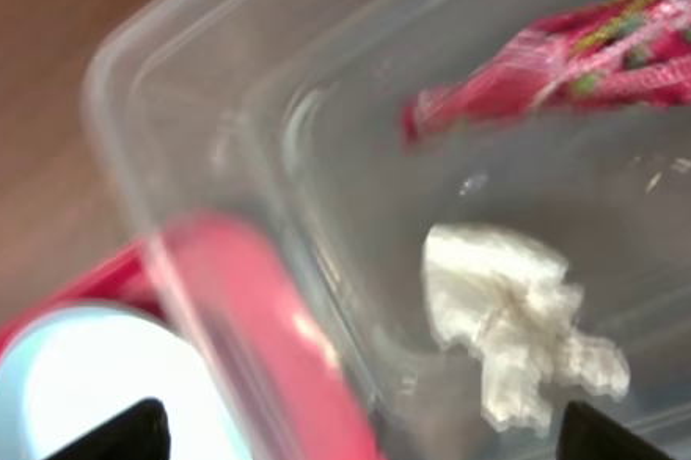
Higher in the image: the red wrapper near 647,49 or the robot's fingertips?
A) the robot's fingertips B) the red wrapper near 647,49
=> B
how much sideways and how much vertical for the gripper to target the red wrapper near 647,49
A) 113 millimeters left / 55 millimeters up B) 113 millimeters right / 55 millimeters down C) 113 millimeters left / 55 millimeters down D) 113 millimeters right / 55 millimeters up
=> D
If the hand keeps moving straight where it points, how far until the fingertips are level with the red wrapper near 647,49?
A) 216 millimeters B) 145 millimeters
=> B
